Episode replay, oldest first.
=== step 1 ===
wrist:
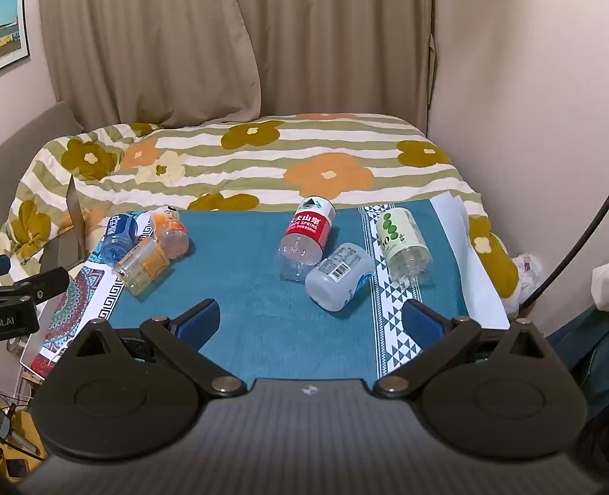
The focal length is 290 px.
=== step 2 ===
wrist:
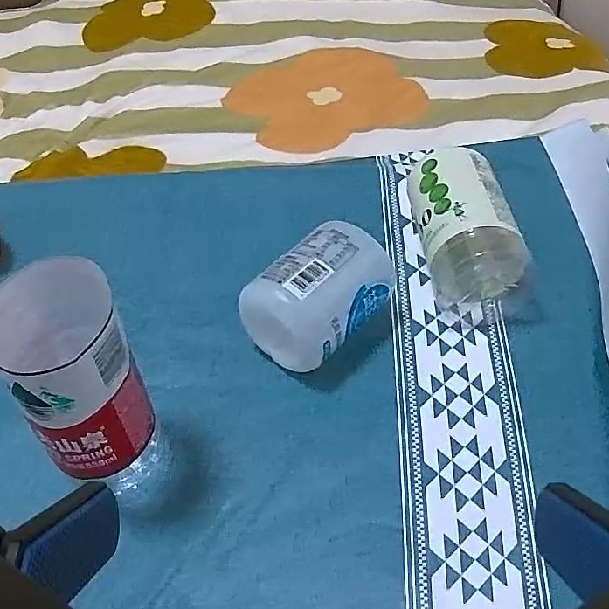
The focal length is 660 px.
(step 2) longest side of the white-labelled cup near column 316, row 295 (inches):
4
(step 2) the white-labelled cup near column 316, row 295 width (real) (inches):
2
